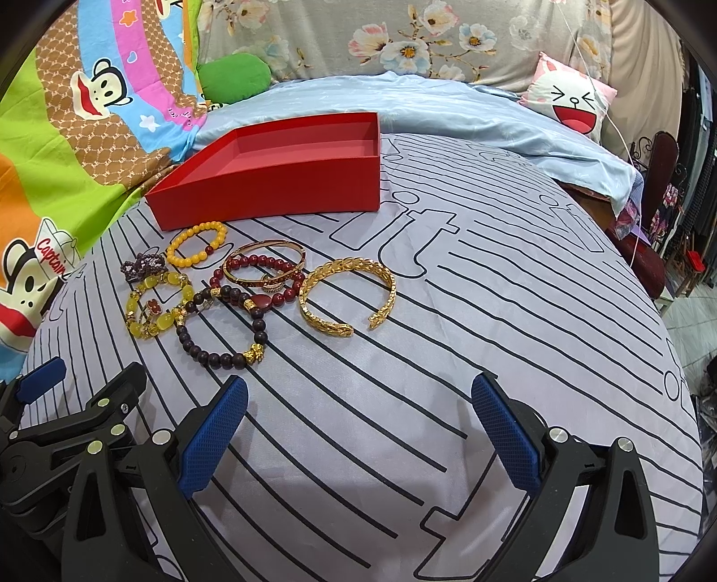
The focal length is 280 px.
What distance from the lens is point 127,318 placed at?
0.16m

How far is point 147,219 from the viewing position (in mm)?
273

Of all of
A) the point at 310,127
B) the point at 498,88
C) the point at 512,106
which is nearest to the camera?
the point at 310,127

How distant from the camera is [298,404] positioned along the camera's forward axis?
12.6cm

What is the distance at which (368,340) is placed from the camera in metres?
0.15

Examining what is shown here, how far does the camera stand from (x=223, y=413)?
0.09 metres

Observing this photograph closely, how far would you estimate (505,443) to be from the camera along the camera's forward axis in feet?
0.25

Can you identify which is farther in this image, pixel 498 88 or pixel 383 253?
pixel 498 88

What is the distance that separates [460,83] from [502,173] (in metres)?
0.99

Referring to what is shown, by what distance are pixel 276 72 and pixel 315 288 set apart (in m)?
1.32

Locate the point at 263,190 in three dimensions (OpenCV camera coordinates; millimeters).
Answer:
(-81, -95, 212)

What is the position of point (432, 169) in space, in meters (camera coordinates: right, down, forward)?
(0.087, -0.157, 0.296)

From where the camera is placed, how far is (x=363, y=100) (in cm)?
52.6

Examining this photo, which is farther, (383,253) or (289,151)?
(289,151)

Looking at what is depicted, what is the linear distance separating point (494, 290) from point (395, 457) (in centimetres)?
12.0

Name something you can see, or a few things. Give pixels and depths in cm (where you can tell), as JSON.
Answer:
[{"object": "thin gold bangle", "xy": [265, 264]}, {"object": "empty red box", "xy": [269, 197], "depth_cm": 21.8}, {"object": "wide gold cuff", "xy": [347, 296], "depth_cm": 17.1}]

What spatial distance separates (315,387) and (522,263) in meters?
0.17

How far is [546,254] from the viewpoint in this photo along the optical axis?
18.9 cm
